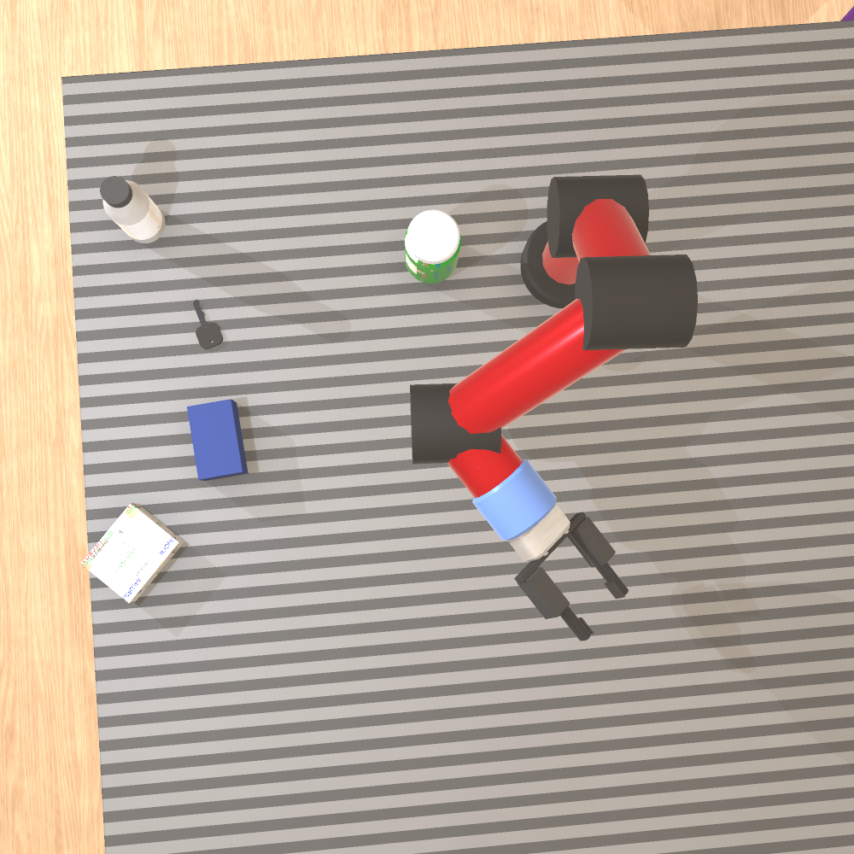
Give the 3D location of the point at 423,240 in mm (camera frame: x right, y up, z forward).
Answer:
(-4, 199, 1008)

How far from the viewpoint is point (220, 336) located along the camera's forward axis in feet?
3.570

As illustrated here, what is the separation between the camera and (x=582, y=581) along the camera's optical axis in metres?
1.078

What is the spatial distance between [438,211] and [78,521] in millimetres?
1059

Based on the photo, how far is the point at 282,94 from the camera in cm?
111.8

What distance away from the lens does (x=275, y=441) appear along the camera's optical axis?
1.083 metres

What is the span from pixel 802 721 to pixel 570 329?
0.585 meters

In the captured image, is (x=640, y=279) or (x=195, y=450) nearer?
(x=640, y=279)

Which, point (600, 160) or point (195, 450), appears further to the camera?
point (600, 160)

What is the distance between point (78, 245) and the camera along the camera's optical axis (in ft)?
3.599

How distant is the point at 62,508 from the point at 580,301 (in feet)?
4.158

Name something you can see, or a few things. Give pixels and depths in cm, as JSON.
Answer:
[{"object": "box", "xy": [132, 552], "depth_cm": 104.1}, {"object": "bottle", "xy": [132, 209], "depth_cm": 100.7}]

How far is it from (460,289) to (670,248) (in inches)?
9.96

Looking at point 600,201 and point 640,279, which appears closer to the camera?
point 640,279

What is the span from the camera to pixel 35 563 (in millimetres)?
1733

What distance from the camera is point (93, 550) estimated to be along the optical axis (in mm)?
1040

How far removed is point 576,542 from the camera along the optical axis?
3.109 feet

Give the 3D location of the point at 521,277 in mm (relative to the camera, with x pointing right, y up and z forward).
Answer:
(110, 174, 1106)
